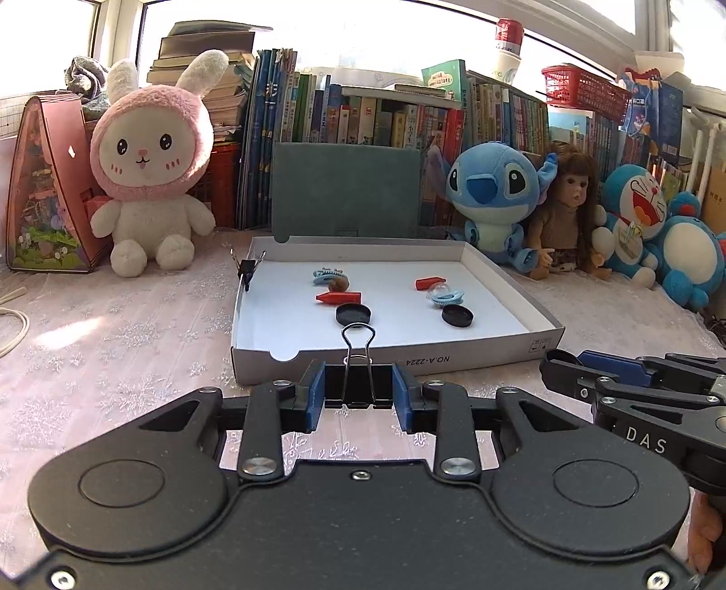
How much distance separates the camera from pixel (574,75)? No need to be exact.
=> 0.50 m
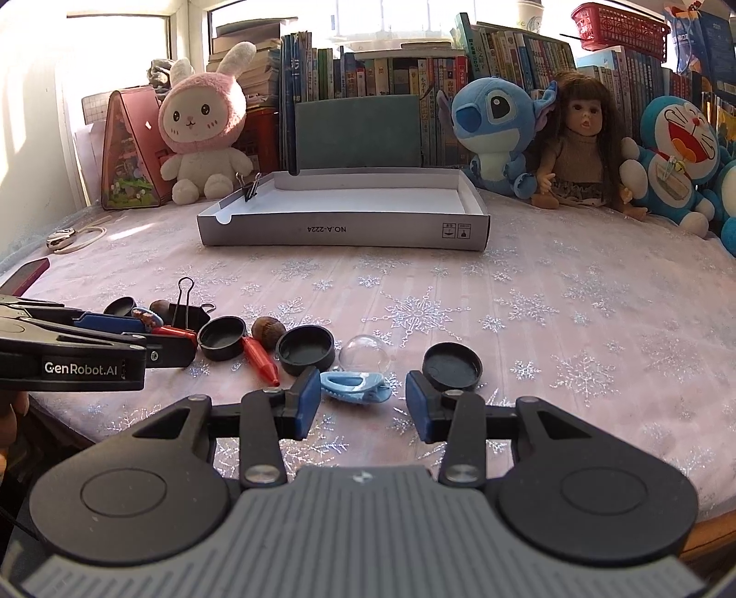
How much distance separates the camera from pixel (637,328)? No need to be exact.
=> 0.20 m
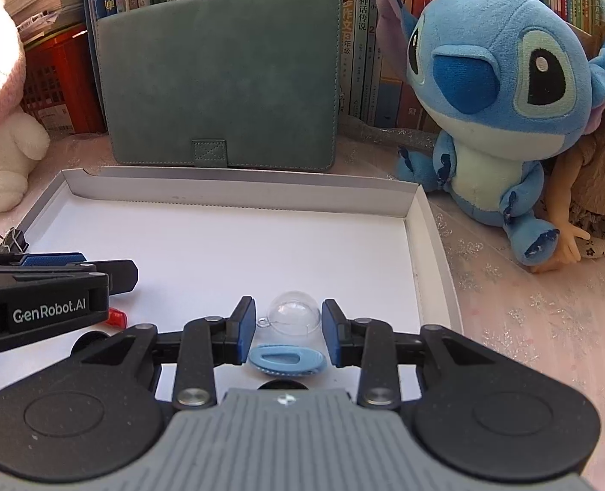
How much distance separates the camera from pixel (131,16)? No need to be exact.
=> 0.19 m
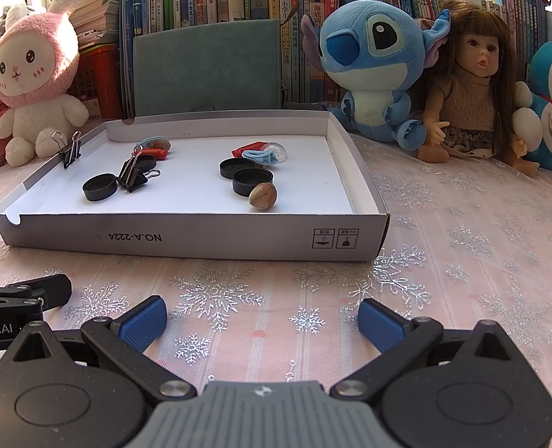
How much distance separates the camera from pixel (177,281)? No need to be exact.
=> 0.17 m
